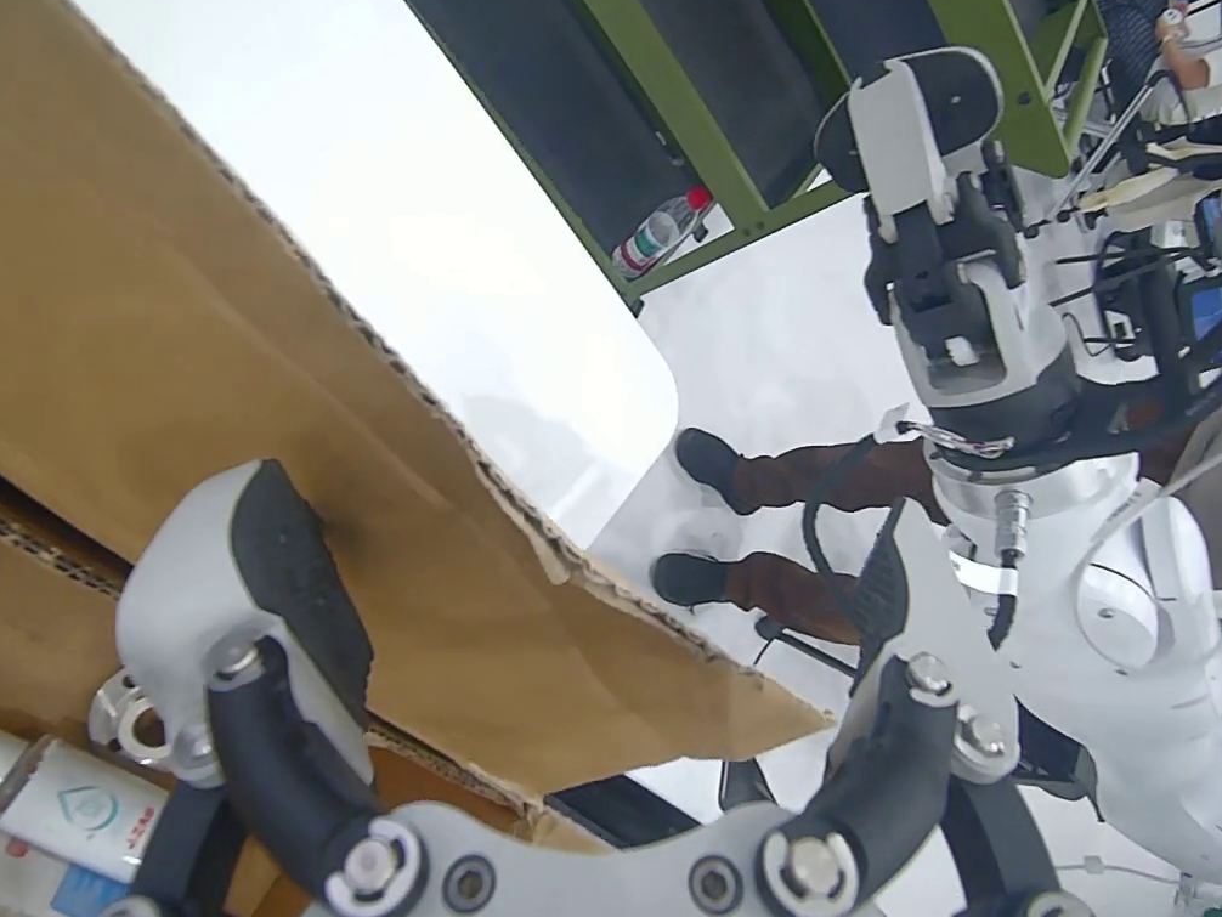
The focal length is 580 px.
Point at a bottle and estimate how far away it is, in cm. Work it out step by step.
Position in the image: (56, 797)
Endpoints: (2, 830), (44, 737)
Apparent span = √((44 - 2)² + (830 - 737)²) = 102 px
Real span ≈ 3.7 cm
Distance = focal length · real span / apparent span = 580 · 3.7 / 102 = 21.0 cm
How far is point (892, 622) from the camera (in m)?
0.10
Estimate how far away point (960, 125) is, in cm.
19.4
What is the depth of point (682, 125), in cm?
73.2
